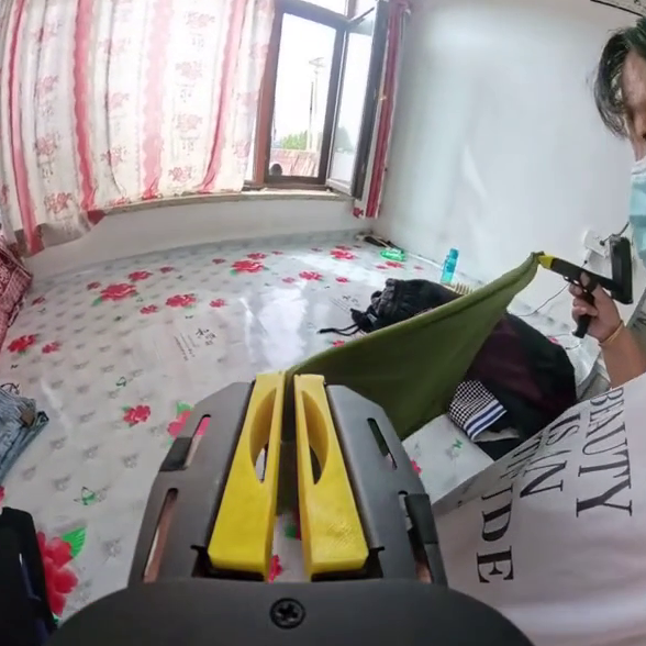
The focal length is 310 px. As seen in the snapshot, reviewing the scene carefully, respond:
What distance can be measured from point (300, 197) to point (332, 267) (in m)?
0.683

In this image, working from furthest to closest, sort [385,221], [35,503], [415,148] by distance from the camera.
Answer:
[385,221] → [415,148] → [35,503]

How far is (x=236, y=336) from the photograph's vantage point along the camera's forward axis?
123.0cm

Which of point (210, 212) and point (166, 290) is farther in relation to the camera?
point (210, 212)

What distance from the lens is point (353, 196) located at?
2.206 meters

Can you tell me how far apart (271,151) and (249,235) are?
75.2 cm

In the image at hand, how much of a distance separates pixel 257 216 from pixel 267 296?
3.008 feet

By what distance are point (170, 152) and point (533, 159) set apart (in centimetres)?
230.7

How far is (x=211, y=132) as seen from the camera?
68.60 inches

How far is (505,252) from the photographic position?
1.997m

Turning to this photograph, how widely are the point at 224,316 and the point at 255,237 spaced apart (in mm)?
1125

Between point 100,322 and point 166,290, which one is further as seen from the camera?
point 166,290

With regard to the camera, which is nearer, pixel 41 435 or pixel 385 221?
pixel 41 435

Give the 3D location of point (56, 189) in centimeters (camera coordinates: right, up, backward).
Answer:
(-145.8, 82.9, -126.8)

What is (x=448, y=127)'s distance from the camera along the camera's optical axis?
2.054m

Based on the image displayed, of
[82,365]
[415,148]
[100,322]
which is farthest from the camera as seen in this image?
[415,148]

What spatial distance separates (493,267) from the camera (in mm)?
2103

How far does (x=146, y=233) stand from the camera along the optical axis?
177.7 cm

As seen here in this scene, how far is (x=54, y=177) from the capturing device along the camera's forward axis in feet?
4.029

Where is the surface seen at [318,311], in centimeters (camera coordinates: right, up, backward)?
(-2.5, 5.8, -151.4)

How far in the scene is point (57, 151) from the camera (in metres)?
1.174

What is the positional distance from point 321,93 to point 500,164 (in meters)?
1.509

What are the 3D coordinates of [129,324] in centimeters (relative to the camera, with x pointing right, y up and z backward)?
(-85.6, 1.7, -120.8)
